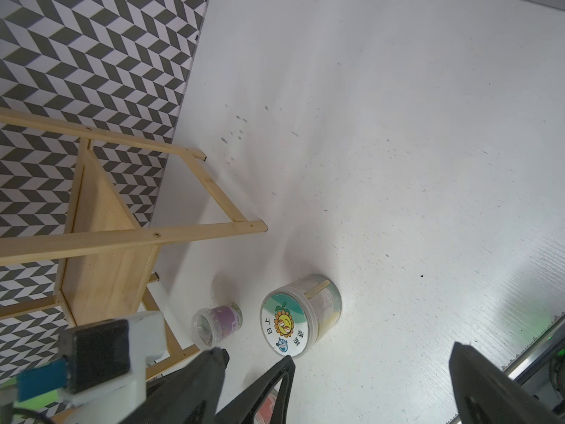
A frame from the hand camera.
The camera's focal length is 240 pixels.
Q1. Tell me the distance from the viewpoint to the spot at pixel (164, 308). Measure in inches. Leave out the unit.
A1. 23.3

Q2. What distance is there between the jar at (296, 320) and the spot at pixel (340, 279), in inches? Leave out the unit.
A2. 3.5

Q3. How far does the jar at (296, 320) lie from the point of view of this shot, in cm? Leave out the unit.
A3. 27.4

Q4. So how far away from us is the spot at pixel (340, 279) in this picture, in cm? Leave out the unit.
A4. 32.5

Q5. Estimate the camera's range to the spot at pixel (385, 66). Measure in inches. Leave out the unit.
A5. 11.1

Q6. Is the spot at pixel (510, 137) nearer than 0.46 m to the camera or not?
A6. Yes.

